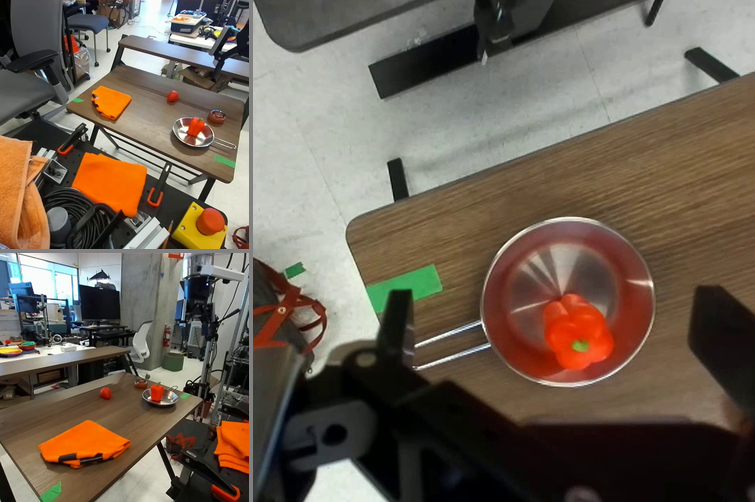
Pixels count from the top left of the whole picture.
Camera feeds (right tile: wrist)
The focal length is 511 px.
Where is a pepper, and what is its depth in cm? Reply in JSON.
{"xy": [578, 330], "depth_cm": 39.5}
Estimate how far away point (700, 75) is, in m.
1.093
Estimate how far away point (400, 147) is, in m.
1.114
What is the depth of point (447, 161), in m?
1.121
